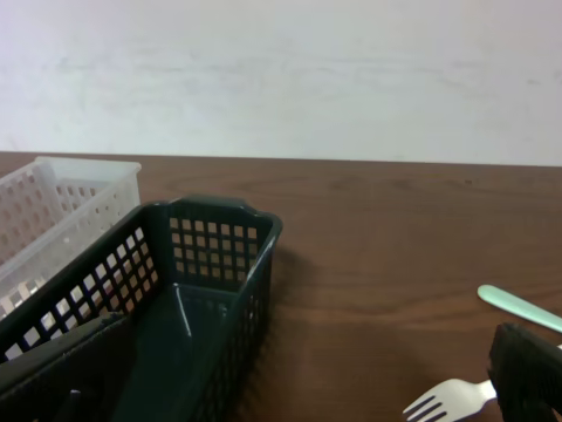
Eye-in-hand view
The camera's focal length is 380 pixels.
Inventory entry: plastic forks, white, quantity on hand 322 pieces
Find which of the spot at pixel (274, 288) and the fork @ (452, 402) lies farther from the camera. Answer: The spot at pixel (274, 288).
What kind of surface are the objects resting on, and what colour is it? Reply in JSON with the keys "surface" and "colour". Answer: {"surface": "wooden tabletop", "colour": "brown"}
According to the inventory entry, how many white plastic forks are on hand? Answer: 322 pieces
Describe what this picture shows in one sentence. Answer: Two perforated plastic baskets, one dark green and one white, sit on the left of a brown table, with a white fork and a pale green item on the right and black gripper fingers at the edges.
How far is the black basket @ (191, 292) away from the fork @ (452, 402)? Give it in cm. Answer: 23.2 centimetres.
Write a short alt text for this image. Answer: Plastic baskets and a fork on a brown table, seen between black gripper fingers.
